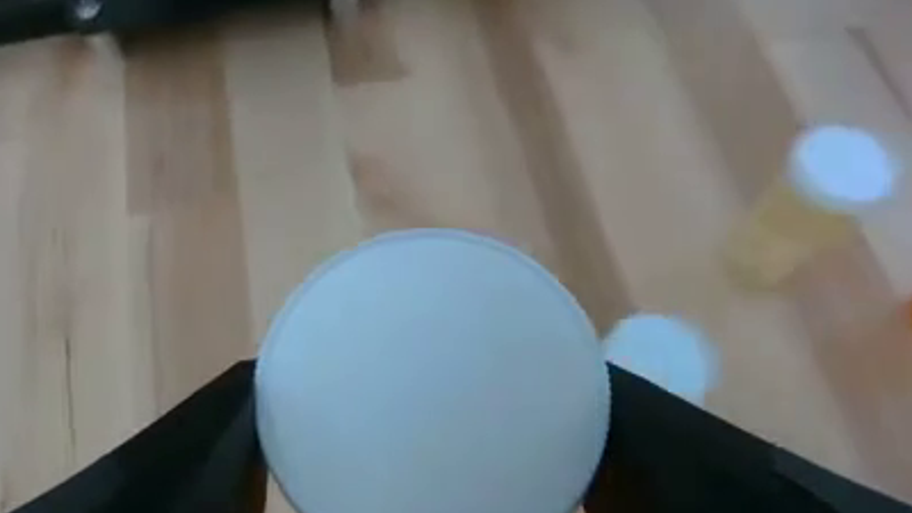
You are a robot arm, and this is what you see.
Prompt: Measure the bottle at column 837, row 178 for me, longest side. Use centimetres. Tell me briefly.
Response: I'd say 7 centimetres.

